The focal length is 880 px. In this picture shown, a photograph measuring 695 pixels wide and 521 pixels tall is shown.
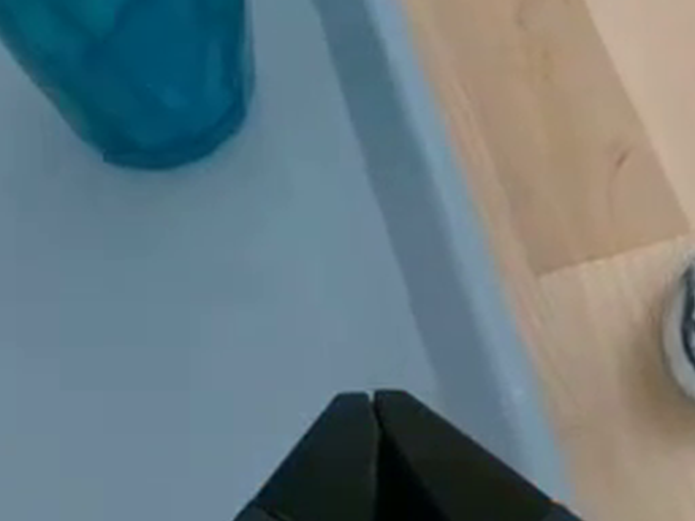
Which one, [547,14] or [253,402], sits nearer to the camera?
[253,402]

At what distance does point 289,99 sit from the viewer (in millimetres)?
276

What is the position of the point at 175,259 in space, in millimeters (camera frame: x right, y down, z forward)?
(-51, 0, 257)

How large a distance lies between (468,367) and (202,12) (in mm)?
110

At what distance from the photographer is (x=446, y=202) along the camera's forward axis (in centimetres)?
23.9

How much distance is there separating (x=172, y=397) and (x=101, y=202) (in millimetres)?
66

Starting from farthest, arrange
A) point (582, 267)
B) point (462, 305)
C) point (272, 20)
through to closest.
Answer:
point (272, 20)
point (582, 267)
point (462, 305)

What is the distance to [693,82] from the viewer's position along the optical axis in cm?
27.6

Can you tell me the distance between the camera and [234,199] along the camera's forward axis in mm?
263

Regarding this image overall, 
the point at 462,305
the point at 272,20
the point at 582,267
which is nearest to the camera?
the point at 462,305

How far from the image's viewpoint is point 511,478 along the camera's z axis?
0.081 metres

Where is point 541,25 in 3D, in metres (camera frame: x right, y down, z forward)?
(0.061, -0.074, 0.286)

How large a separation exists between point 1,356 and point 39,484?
39 mm

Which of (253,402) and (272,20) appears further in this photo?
(272,20)

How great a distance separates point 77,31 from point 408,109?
95 mm

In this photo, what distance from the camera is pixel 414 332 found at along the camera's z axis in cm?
24.6

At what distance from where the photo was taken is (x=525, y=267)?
255 millimetres

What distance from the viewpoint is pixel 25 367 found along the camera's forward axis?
0.805 ft

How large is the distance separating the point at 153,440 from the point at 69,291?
5.2cm

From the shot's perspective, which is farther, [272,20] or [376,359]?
[272,20]

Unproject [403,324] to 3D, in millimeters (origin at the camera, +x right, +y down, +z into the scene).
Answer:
(15, 18, 247)

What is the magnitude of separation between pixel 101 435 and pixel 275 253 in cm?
7.1

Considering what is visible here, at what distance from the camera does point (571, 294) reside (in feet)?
0.826
